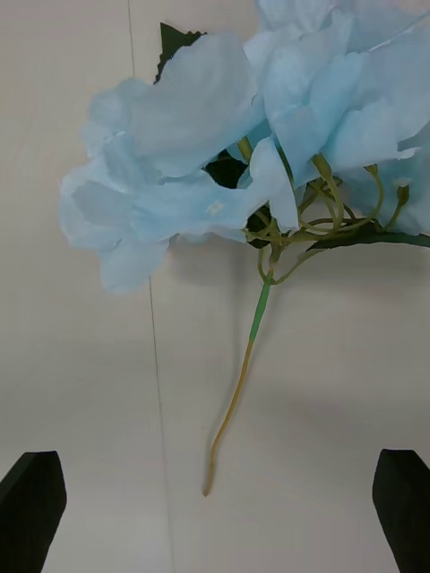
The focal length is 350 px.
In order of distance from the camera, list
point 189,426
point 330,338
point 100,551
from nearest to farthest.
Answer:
1. point 330,338
2. point 189,426
3. point 100,551

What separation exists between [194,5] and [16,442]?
357 mm

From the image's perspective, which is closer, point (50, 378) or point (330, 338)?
point (330, 338)

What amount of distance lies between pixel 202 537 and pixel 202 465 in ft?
0.284

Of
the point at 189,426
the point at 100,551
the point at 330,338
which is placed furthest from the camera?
the point at 100,551

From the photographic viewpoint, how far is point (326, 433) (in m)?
0.233

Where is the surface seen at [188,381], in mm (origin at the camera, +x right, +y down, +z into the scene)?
(-15, 65, 244)

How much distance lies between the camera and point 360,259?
0.188m

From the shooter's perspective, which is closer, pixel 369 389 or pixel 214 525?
pixel 369 389

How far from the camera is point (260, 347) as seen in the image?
0.222 m

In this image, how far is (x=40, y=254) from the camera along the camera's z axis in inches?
9.32

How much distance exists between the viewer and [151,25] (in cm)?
17.1

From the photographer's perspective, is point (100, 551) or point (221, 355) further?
point (100, 551)

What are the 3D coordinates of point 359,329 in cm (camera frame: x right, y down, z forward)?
(8.6, 2.4, 20.2)

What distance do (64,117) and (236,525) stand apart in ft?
1.061

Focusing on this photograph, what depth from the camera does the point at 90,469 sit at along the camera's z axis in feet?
1.001

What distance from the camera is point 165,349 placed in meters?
0.240

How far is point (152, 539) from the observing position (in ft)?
1.053

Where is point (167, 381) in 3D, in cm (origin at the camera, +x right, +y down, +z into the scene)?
(-3.1, 6.7, 24.9)

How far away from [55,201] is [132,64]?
0.093 meters

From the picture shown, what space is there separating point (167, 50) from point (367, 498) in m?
0.305

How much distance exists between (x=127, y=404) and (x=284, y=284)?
0.153 meters

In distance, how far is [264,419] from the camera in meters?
0.241
